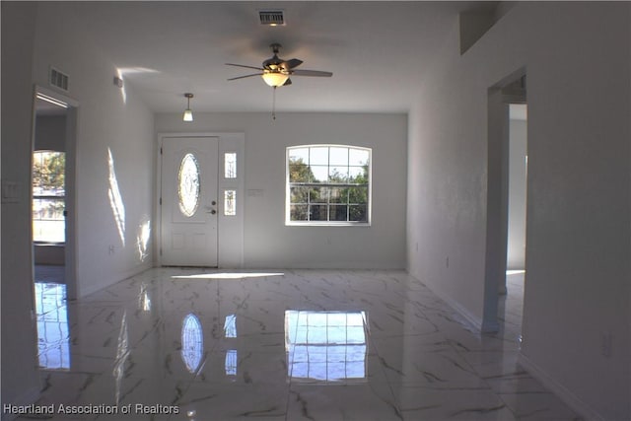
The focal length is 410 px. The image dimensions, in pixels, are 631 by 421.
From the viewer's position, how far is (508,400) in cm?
231

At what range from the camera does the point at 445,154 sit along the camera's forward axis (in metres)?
4.52

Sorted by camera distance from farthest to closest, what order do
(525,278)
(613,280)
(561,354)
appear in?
(525,278), (561,354), (613,280)

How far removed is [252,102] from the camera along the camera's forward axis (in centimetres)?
620

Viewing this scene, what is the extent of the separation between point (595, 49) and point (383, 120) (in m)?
4.65

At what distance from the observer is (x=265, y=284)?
17.7 ft

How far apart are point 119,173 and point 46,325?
2373 millimetres

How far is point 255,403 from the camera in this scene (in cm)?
225

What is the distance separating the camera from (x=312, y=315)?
3.94 meters

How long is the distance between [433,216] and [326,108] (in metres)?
2.57

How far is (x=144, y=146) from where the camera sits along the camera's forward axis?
627cm

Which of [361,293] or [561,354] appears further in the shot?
[361,293]

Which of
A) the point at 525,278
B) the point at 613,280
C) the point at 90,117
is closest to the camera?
the point at 613,280

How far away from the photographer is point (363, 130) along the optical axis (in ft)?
21.9

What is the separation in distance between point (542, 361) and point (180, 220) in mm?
5552

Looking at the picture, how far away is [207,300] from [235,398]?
234 cm

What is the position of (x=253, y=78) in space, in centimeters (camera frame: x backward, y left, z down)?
(-534, 81, -174)

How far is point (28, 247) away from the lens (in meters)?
2.22

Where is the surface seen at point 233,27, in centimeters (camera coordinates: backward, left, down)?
(-396, 80, -179)

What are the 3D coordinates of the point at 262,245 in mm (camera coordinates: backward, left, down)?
(-6699, 872, 570)

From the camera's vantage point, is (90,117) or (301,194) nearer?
(90,117)

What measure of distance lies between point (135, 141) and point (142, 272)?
196 cm

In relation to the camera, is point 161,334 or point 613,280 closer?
point 613,280
